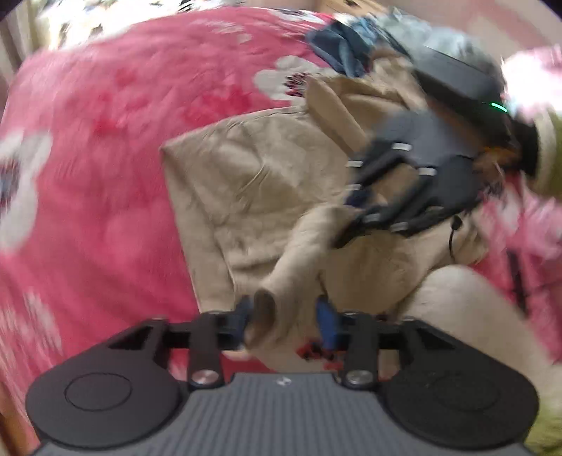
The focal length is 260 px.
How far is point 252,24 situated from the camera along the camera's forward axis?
0.493 m

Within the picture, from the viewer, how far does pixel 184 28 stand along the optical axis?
0.427 meters

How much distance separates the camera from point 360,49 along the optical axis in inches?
20.96

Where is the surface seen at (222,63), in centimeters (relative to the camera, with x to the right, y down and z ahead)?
(-11.2, -32.9, 39.8)

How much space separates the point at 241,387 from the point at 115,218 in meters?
0.256

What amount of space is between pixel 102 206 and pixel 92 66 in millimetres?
350

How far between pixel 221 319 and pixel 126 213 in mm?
212

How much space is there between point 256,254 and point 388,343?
0.187 metres

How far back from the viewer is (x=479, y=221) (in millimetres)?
416

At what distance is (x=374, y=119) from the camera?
39.9cm

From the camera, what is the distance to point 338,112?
0.346 meters

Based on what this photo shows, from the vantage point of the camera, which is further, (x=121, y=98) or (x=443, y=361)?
(x=121, y=98)

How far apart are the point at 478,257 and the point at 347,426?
475 millimetres

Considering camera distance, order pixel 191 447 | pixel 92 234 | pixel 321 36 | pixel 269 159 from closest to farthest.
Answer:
pixel 191 447
pixel 92 234
pixel 269 159
pixel 321 36

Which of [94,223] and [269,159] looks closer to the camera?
[94,223]

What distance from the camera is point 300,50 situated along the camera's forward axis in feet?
1.598

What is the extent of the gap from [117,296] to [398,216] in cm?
25.5

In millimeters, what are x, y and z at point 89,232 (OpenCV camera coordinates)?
(-206, -8, 224)

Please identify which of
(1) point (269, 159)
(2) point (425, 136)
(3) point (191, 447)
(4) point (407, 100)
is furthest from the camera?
(4) point (407, 100)

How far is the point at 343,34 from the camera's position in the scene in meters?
0.508

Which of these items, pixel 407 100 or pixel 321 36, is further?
pixel 321 36

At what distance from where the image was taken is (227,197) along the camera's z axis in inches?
10.92

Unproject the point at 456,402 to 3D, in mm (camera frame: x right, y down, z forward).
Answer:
(42, 39, 43)
